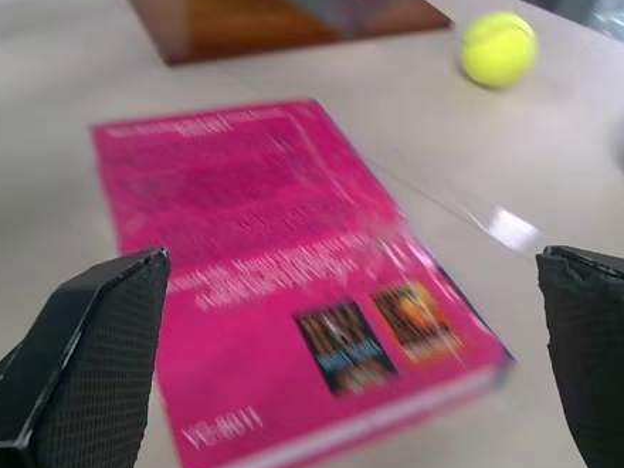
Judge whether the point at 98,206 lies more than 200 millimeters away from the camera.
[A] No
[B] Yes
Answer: B
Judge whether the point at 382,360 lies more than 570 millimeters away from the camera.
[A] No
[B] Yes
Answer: A
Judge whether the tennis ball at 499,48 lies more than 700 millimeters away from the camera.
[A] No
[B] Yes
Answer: A
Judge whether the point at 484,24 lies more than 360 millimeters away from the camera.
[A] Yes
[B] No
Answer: A
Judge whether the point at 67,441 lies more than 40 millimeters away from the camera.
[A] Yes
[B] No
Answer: A
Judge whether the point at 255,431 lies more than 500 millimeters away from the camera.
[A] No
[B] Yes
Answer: A
